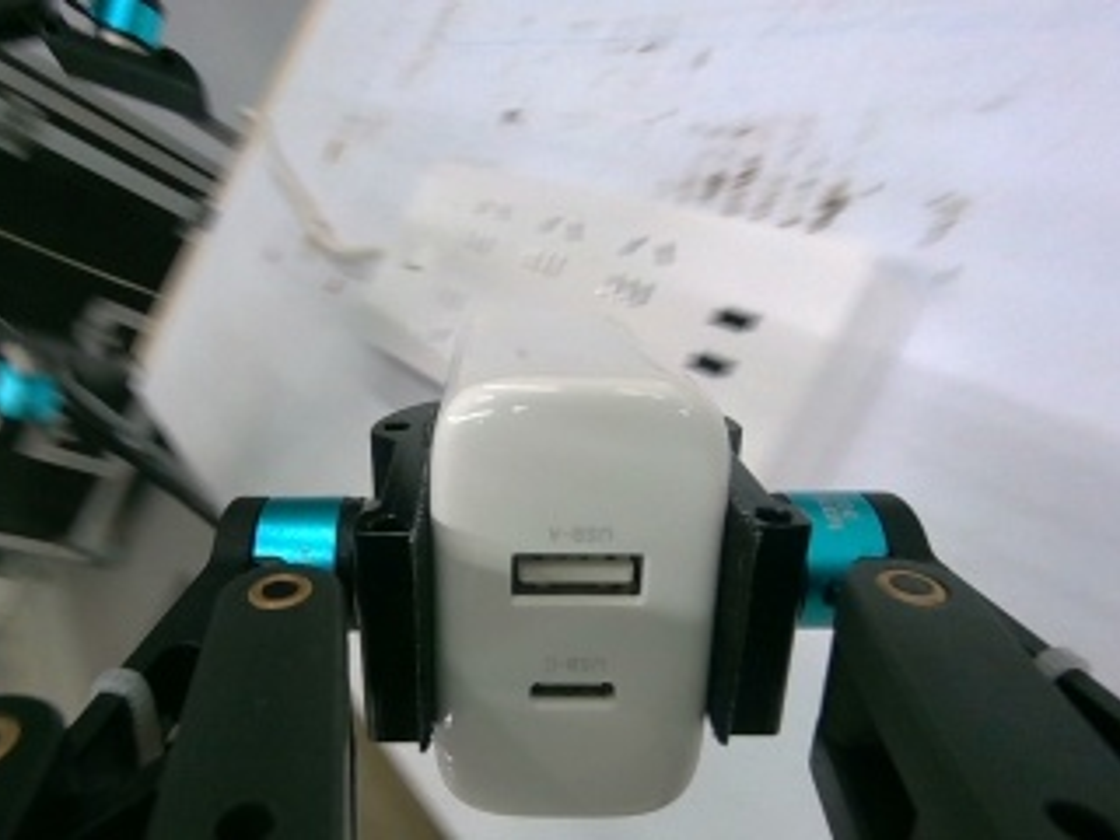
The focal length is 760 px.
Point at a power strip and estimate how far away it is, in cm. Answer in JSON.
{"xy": [771, 309], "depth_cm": 20.2}
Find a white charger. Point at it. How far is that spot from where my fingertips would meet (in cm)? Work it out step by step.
Where the fingertips would meet: pixel (528, 463), depth ≈ 11.2 cm
White charger: pixel (579, 470), depth ≈ 7.9 cm
Ahead = object depth - fingertip depth = 7.9 - 11.2 = -3.3 cm
Right of the fingertips ≈ 0.3 cm
Down from the fingertips ≈ -0.1 cm
Total distance = sqrt(ahead^2 + right^2 + down^2) = sqrt((-3.3)^2 + 0.3^2 + (-0.1)^2) = 3.3 cm
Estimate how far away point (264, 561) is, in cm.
8.5
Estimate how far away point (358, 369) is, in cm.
38.3
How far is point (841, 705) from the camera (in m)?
0.07
